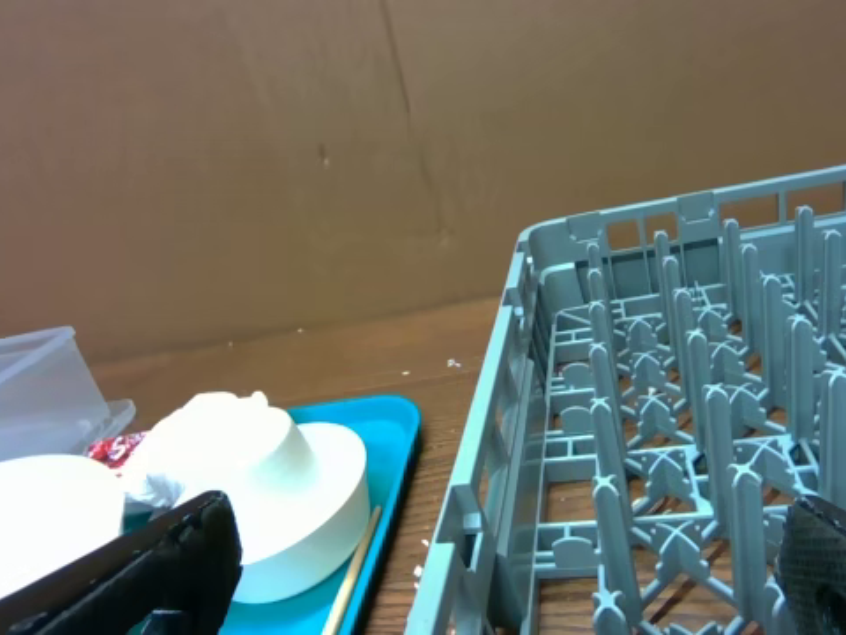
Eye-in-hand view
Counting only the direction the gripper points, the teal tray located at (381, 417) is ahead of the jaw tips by 317 mm.
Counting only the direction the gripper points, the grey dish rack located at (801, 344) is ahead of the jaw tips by 207 mm.
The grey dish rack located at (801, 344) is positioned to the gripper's right.
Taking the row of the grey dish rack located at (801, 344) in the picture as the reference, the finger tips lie below it.
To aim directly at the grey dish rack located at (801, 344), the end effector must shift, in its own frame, down.
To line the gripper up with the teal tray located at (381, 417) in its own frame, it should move 105 mm to the left and 198 mm down.
